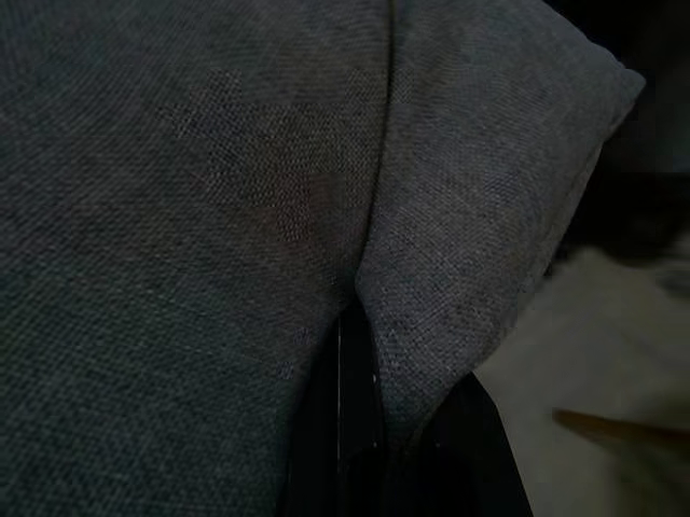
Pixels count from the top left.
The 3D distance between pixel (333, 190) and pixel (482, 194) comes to 2.8 centimeters.
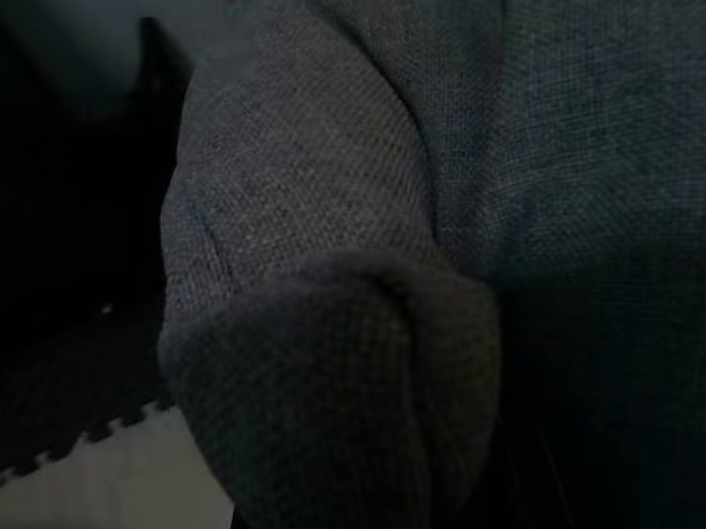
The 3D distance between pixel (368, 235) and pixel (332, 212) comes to 0.6 centimeters.
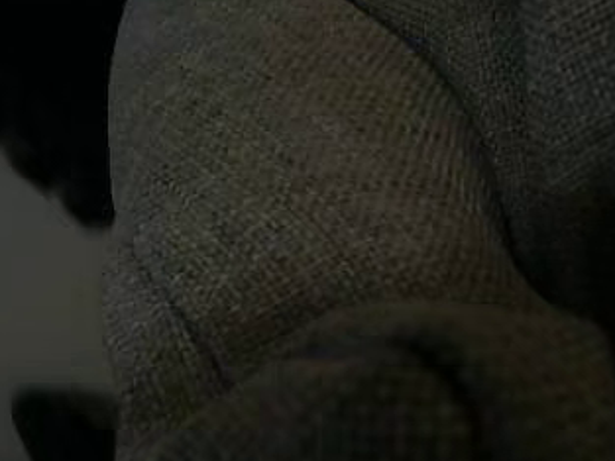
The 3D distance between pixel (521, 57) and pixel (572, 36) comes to 0.7 centimeters.
